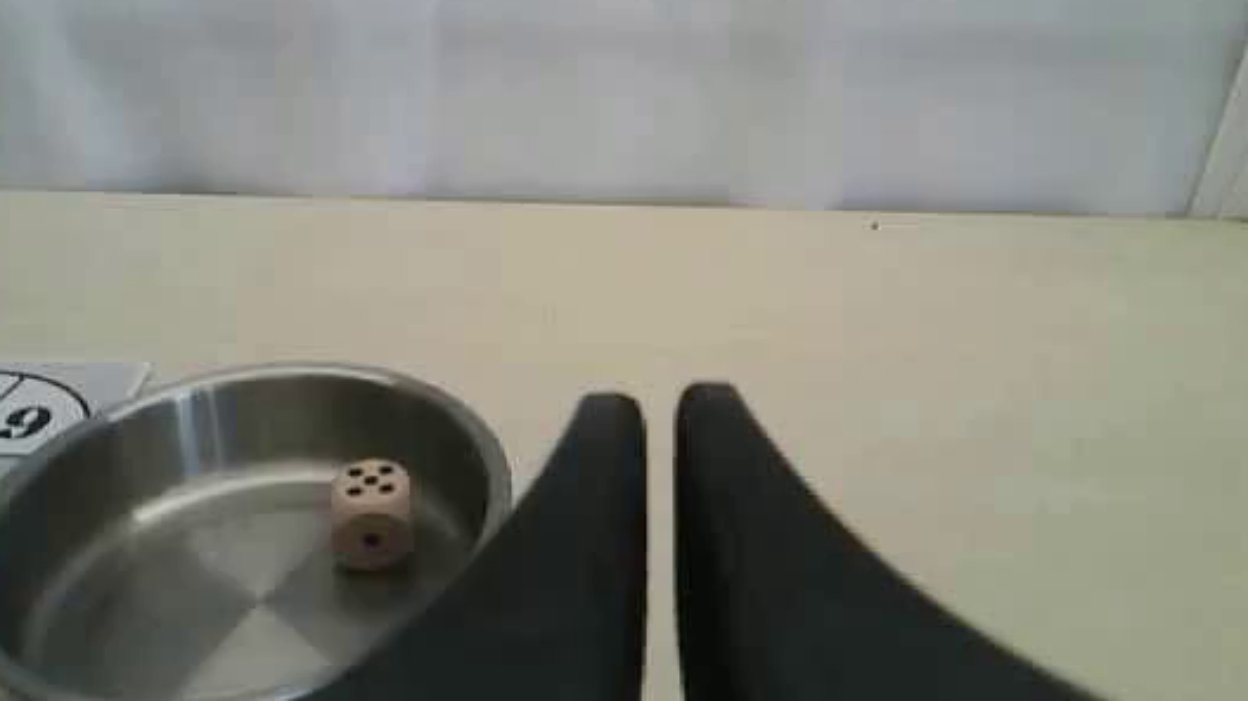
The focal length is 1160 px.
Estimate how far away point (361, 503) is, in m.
0.419
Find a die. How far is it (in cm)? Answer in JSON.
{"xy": [370, 531], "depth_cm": 42.1}
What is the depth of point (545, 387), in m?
0.543
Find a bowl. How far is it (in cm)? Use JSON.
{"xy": [150, 590], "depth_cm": 42.0}
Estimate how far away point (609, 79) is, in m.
0.705
